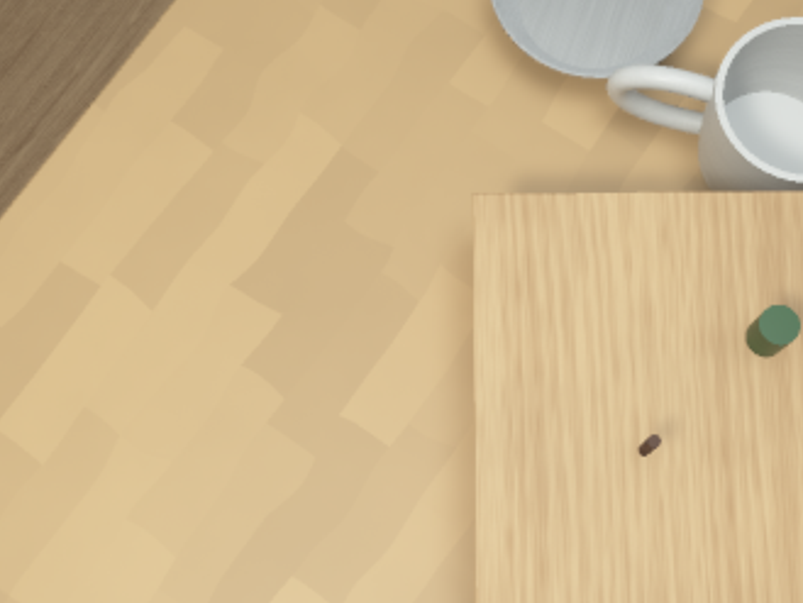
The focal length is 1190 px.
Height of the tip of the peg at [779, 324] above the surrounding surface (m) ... 0.02
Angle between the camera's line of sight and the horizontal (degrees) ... 76
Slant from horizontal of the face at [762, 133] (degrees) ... 0
